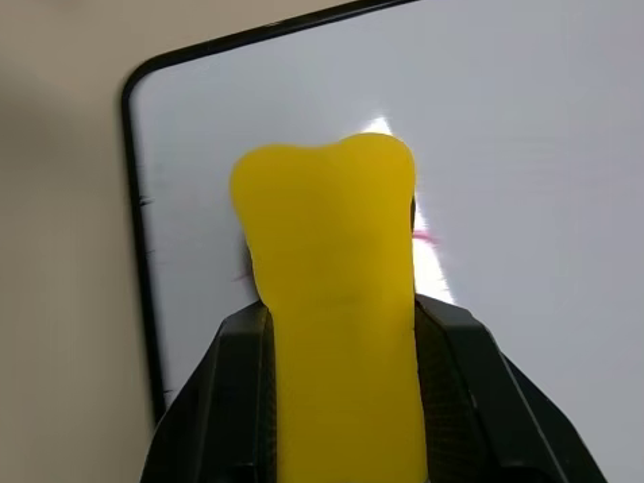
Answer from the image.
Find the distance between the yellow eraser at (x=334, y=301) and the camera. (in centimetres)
approx. 9.3 cm
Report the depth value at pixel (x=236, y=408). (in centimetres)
approx. 6.6 cm
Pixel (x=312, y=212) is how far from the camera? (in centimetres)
approx. 9.8 cm
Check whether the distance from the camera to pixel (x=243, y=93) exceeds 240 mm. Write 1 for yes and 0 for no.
0
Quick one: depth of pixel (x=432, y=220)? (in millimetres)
approx. 127 mm
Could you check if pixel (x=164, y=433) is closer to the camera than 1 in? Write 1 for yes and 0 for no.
0
